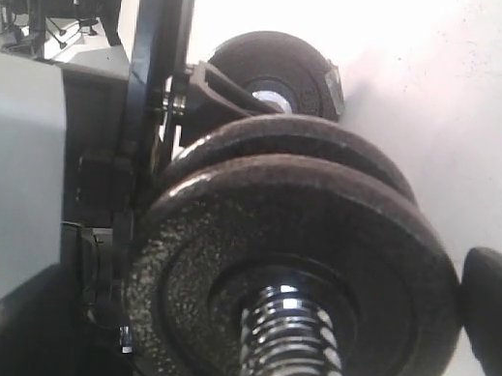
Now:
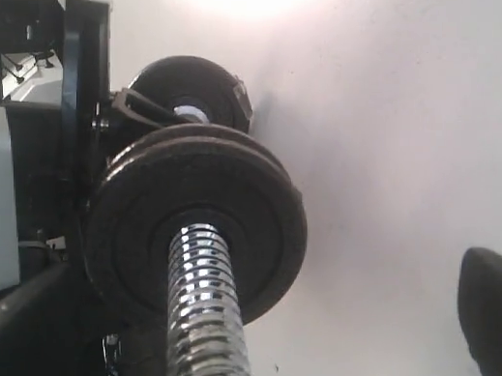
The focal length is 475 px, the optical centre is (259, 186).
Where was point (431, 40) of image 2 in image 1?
out of view
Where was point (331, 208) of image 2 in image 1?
[446, 225]
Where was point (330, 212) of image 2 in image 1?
[444, 229]
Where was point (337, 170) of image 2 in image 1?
[460, 179]
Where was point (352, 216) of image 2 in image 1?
[479, 239]
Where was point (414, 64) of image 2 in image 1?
out of view
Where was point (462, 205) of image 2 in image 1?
out of view
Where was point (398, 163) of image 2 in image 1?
out of view
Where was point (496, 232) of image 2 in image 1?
out of view
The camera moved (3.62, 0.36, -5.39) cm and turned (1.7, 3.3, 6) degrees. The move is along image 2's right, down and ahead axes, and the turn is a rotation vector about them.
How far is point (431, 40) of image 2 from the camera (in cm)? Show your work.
Match in image 1: out of view, so can't triangulate
Depth ~ 23.8 cm
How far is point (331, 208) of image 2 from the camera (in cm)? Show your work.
Match in image 1: (446, 225)
Lens distortion: small
With the camera's turn undone = (446, 225) rotated by (-1.7, -3.3, -6) degrees = (419, 220)
Shift in x = 419 - 331 = 88 px
Pixels from centre = 419 - 259 = 160 px
Depth = (focal length * move right - pixels from centre * move ahead) / shift = (475 * 3.62 - 160 * (-5.39)) / 88 = (1719.5 - (-862.4)) / 88 = 2581.9 / 88 = 29.3 cm
